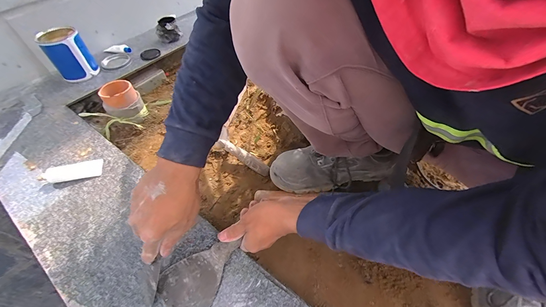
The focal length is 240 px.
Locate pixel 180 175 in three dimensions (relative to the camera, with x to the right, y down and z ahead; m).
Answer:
(-0.113, 0.027, 0.300)

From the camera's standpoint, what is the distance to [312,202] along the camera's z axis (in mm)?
330

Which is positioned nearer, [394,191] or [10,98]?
[394,191]

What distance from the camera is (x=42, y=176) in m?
0.492

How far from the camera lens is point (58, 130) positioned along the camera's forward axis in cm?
60.6

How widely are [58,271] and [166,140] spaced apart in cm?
30.2

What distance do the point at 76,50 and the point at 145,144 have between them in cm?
34.5

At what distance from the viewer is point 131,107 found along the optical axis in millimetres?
677

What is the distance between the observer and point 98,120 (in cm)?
75.6

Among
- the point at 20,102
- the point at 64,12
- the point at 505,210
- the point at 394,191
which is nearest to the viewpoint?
the point at 505,210

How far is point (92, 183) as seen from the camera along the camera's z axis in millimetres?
497

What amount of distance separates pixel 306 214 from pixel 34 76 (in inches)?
39.20

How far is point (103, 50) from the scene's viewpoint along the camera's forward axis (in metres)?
0.889

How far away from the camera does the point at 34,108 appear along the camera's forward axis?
0.650 meters

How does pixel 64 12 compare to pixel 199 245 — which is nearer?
pixel 199 245

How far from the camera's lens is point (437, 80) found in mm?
176

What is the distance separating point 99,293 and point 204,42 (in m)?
0.394

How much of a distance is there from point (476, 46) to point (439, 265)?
170 mm

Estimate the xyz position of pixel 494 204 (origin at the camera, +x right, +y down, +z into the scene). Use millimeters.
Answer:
(175, 41, 194)

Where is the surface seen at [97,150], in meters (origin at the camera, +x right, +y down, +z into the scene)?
(-0.400, -0.006, 0.557)

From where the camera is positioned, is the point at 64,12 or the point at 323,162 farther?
the point at 64,12

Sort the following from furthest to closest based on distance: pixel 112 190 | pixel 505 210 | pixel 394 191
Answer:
pixel 112 190
pixel 394 191
pixel 505 210

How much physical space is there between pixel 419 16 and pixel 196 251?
0.411 meters
